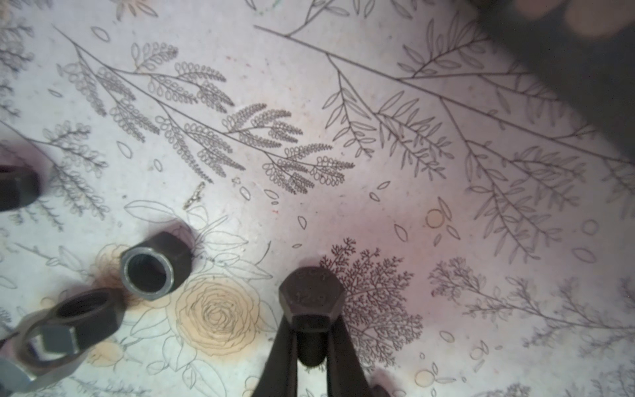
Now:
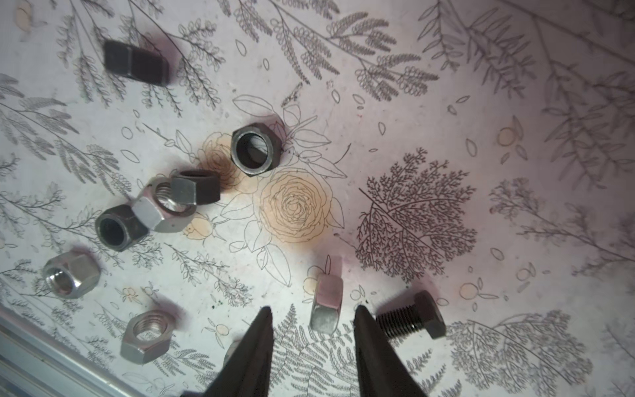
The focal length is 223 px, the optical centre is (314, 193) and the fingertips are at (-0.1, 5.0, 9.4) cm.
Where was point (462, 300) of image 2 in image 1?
[419, 389]
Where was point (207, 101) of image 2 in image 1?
[92, 210]
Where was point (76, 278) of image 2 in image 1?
out of view
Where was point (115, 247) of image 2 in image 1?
out of view
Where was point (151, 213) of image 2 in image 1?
[15, 377]
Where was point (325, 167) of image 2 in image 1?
[246, 270]
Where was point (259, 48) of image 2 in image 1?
[146, 148]
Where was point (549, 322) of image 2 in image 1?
[510, 396]
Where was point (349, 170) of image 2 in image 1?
[273, 269]
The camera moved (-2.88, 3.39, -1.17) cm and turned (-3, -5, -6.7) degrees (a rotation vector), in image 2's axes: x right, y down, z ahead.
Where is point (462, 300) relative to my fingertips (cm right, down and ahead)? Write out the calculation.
Match in image 1: (419, 389)
Lens distortion: small
Without the rotation = (419, 389) rotated by (3, 5, 6.7) degrees = (415, 388)
Parallax in y = 388 − 300 = 88 px
Pixels from centre = 388 − 193 = 195 px
Depth = (focal length × move down − pixels from centre × move ahead) ÷ parallax = (223 × 3.39 − 195 × (-1.17)) ÷ 88 = (755.97 − (-228.15)) ÷ 88 = 984.12 ÷ 88 = 11.2 cm
Right of the camera ≈ 7.5 cm
Down from the camera ≈ 5.1 cm
From the fingertips = (right, down, depth) − fingertips = (7.5, 5.1, 11.2) − (-0.1, 5.0, 9.4) = (7.6, 0.1, 1.8) cm
Would the fingertips close on that exact spot? no
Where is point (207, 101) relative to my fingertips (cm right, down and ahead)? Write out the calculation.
Match in image 1: (92, 210)
Lens distortion: small
Without the rotation = (92, 210) rotated by (3, 5, 6.7) degrees = (128, 175)
Parallax in x = 128 − 207 = -79 px
Pixels from centre = 128 − 314 = -186 px
Depth = (focal length × move right − pixels from centre × move ahead) ÷ parallax = (223 × (-2.88) − (-186) × (-1.17)) ÷ (-79) = (-642.24 − 217.62) ÷ (-79) = -859.86 ÷ (-79) = 10.9 cm
Right of the camera ≈ -5.2 cm
Down from the camera ≈ -4.2 cm
From the fingertips = (right, down, depth) − fingertips = (-5.2, -4.2, 10.9) − (-0.1, 5.0, 9.4) = (-5.1, -9.2, 1.5) cm
Would the fingertips close on that exact spot? no
